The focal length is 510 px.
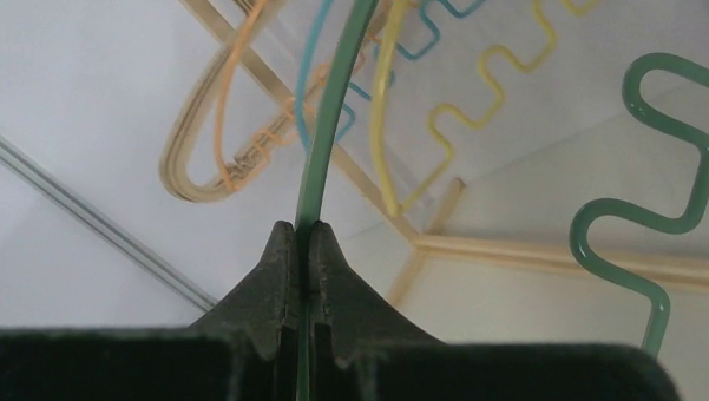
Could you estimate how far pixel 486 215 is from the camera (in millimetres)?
800

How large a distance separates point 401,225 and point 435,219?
0.078 meters

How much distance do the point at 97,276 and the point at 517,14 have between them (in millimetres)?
905

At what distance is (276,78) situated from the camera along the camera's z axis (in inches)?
25.46

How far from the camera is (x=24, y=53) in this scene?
771 mm

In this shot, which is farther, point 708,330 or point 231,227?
point 231,227

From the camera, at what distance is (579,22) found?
680 mm

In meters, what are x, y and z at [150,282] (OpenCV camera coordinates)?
(-0.455, 0.182, 1.107)

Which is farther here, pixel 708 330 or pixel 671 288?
pixel 671 288

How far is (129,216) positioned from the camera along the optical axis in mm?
1020

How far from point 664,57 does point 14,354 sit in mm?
800

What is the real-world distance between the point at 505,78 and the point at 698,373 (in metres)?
0.426

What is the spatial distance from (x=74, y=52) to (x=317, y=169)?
2.577 feet

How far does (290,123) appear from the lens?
591 millimetres

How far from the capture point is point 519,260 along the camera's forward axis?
0.689 metres

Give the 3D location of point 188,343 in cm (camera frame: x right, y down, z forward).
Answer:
(-1.1, 0.9, 3.3)

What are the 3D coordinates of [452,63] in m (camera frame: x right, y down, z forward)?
(0.139, -0.197, 0.733)

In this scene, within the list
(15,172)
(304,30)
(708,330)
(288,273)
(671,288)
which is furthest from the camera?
(15,172)

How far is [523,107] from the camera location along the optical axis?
0.774 meters

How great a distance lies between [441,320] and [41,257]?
2.446ft

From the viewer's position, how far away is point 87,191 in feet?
3.212

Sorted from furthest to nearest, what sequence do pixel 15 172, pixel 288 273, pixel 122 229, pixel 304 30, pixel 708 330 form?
pixel 122 229, pixel 15 172, pixel 304 30, pixel 708 330, pixel 288 273

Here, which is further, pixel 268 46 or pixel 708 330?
pixel 268 46
